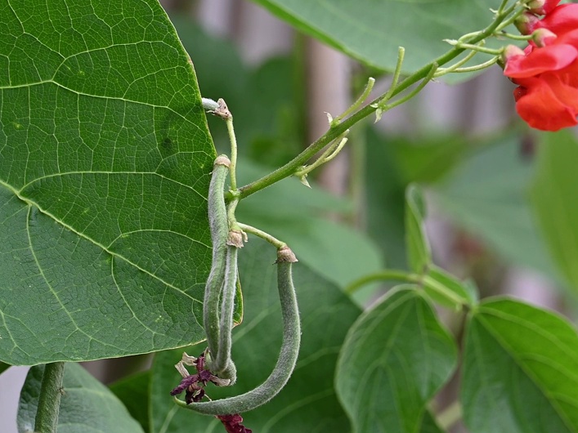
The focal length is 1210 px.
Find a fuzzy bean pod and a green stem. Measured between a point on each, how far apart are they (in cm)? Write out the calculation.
Fuzzy bean pod: pixel (218, 275), depth ~ 28.7 cm
Green stem: pixel (369, 109), depth ~ 29.7 cm
Gap across the image ~ 5.3 cm
Depth gap = 29.7 - 28.7 = 1.0 cm
Distance = sqrt(gap across the image**2 + depth gap**2) = sqrt(5.3**2 + 1.0**2) = 5.4 cm
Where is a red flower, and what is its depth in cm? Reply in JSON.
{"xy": [551, 95], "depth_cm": 30.1}
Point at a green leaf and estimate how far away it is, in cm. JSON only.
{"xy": [295, 405], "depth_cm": 38.6}
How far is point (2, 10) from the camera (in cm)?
30.4
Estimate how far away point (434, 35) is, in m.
0.41
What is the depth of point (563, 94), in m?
0.30
